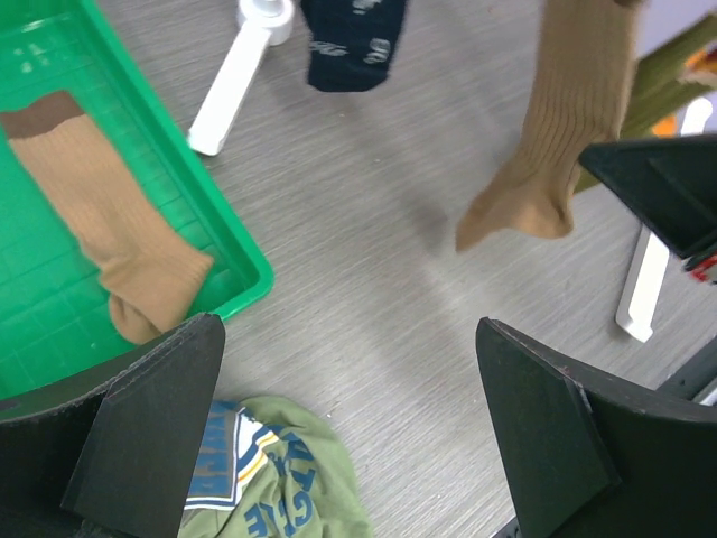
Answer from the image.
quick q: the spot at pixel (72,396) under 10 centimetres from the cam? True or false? true
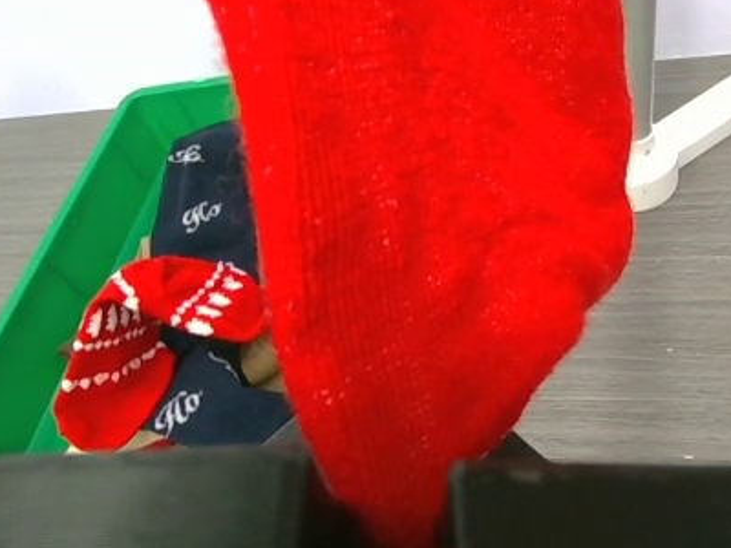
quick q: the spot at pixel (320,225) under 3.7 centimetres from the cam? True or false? false
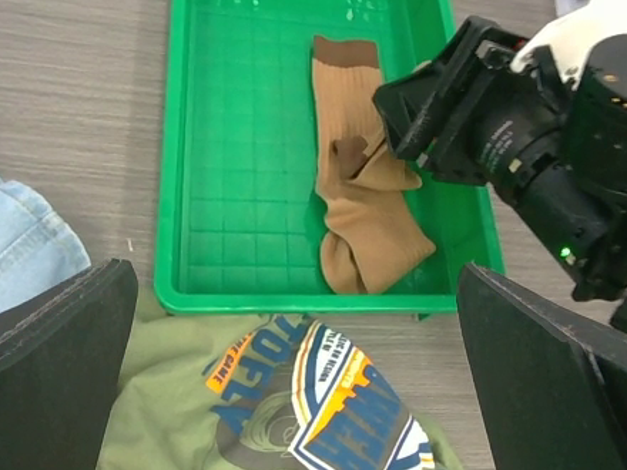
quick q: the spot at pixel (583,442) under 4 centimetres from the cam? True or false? false
